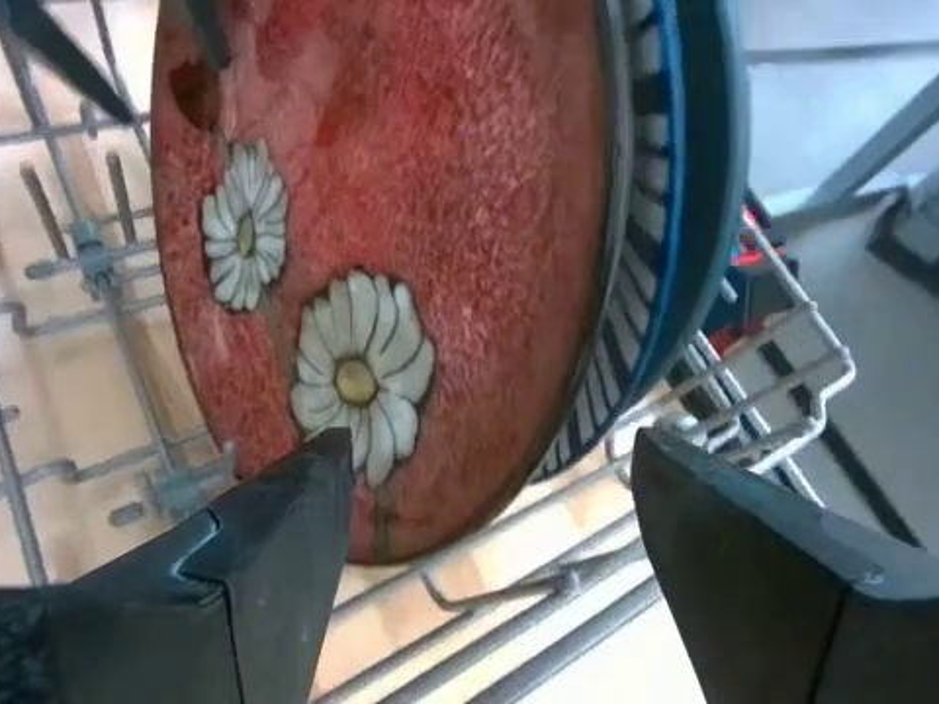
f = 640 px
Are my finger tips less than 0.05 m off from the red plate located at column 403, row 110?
nope
